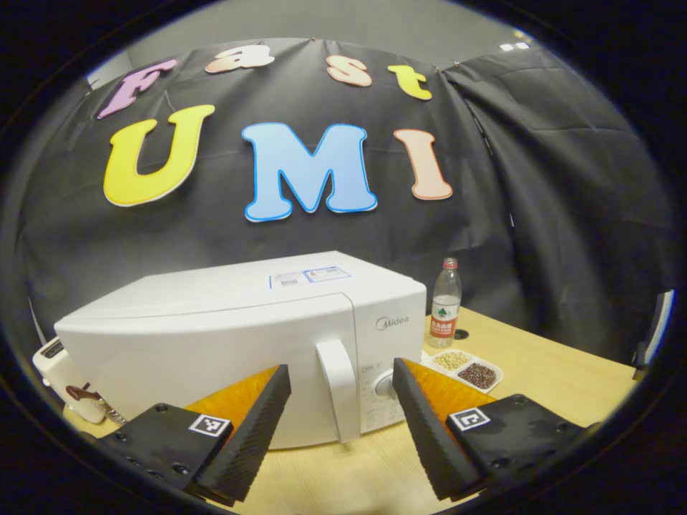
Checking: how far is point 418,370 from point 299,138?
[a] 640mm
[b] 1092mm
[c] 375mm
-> [a] 640mm
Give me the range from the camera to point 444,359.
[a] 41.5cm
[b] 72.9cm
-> [a] 41.5cm
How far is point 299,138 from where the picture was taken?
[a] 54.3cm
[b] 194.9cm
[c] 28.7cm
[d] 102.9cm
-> [a] 54.3cm
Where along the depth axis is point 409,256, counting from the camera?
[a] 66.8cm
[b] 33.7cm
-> [a] 66.8cm
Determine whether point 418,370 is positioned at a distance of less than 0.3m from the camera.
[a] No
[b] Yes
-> [b] Yes
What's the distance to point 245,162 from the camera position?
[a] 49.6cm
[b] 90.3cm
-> [a] 49.6cm
